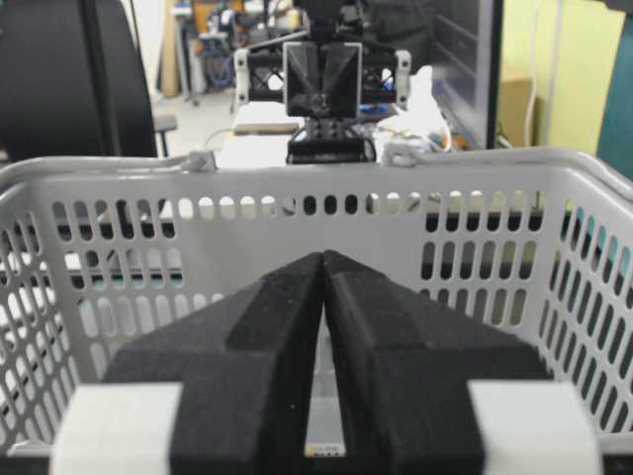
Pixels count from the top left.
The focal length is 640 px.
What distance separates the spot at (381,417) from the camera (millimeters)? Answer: 79
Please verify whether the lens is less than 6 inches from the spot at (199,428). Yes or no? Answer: Yes
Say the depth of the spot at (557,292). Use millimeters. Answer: 460
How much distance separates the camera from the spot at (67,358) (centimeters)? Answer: 46.5
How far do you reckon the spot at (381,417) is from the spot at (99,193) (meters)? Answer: 0.374
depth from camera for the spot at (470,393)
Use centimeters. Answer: 7.8
